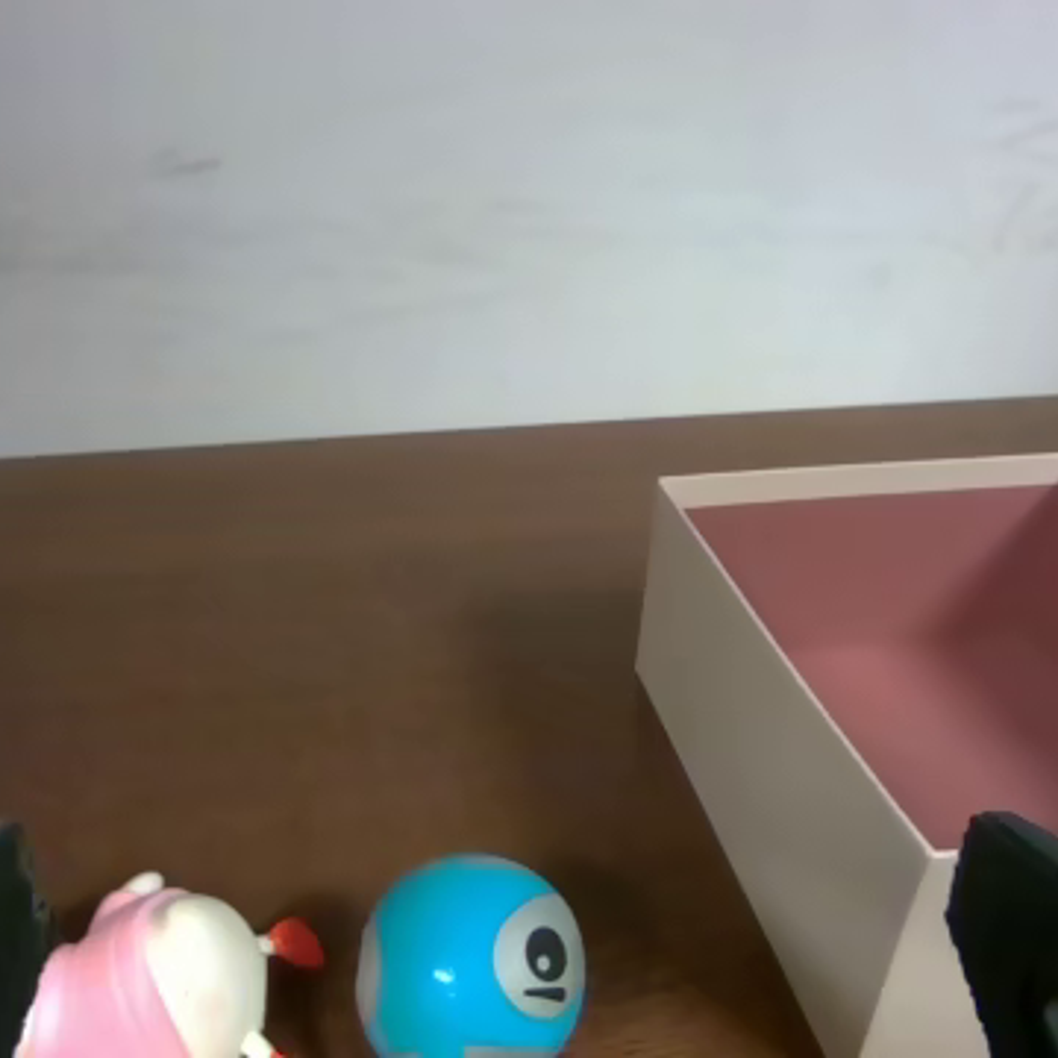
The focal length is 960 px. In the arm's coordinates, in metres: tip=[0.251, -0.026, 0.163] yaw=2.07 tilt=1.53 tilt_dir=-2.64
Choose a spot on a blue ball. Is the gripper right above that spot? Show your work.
Blue ball: pixel (471, 956)
Going straight down, the gripper lands: below the picture
Gap right in the picture: about -0.005 m
Gap up in the picture: about 0.083 m
Picture right, in the arm's axes = (cos(yaw), sin(yaw)) = (cos(2.07), sin(2.07)) = (-0.479, 0.878)
Picture up, in the arm's axes = (-sin(yaw), cos(yaw)) = (-0.878, -0.479)
Move = gap right * picture right + gap up * picture up = -0.005 * (-0.479, 0.878) + 0.083 * (-0.878, -0.479) = (-0.070, -0.044) m
Target = tip + move = (0.251, -0.026) + (-0.070, -0.044) = (0.181, -0.070) m
Distance to move = sqrt((-0.070)^2 + (-0.044)^2) = 0.083 m
Lined up (within 0.02 m)? 0.083 >= 0.02, so no
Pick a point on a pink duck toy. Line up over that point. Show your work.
Pink duck toy: pixel (168, 980)
Going straight down, the gripper lands: below the picture
Gap right in the picture: about -0.078 m
Gap up in the picture: about 0.081 m
Picture right, in the arm's axes = (cos(yaw), sin(yaw)) = (cos(2.07), sin(2.07)) = (-0.479, 0.878)
Picture up, in the arm's axes = (-sin(yaw), cos(yaw)) = (-0.878, -0.479)
Move = gap right * picture right + gap up * picture up = -0.078 * (-0.479, 0.878) + 0.081 * (-0.878, -0.479) = (-0.034, -0.107) m
Target = tip + move = (0.251, -0.026) + (-0.034, -0.107) = (0.217, -0.133) m
Distance to move = sqrt((-0.034)^2 + (-0.107)^2) = 0.112 m
Lined up before moving (within 0.02 m)? 0.112 >= 0.02, so no
